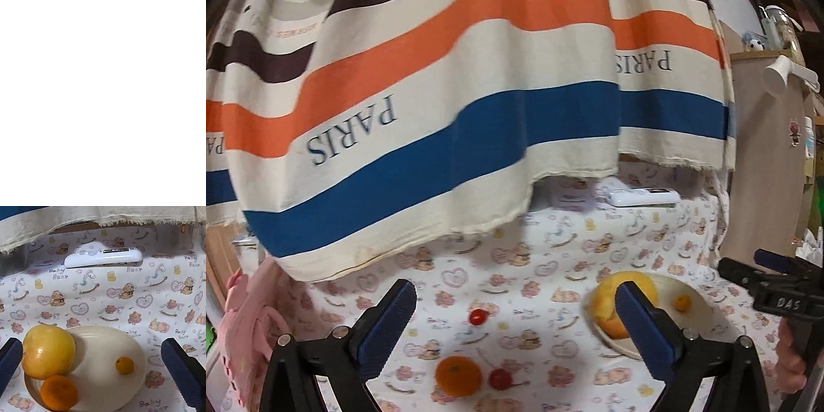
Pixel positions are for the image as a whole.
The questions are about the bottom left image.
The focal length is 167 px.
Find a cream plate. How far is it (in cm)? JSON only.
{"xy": [106, 346], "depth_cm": 29.0}
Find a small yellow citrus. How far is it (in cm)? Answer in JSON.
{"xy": [124, 365], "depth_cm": 22.8}
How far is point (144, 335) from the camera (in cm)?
31.7
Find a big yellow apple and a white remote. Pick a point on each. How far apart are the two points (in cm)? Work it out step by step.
Big yellow apple: pixel (49, 351), depth: about 20.4 cm
White remote: pixel (103, 257), depth: about 28.0 cm
Difference in the image plane: about 15.7 cm
Depth difference = 28.0 - 20.4 = 7.6 cm
Total distance = sqrt(difference in the image plane^2 + depth difference^2) = sqrt(15.7^2 + 7.6^2) = 17.4 cm
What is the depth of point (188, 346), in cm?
29.7
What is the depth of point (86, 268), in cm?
29.3
